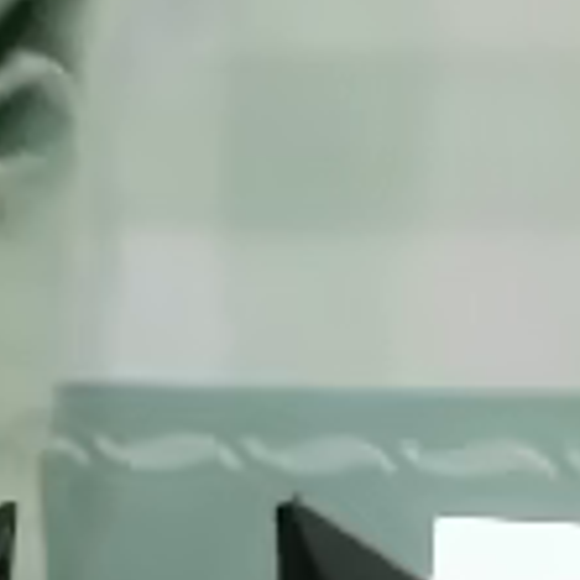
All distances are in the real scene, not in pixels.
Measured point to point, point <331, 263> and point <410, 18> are 55 mm apart.
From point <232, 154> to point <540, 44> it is 64 mm.
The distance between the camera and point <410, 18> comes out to 240 mm.
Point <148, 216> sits 260 mm from the camera.
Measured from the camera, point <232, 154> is 253 mm away.
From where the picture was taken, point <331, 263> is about 264 mm away.
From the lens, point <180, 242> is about 263 mm away.
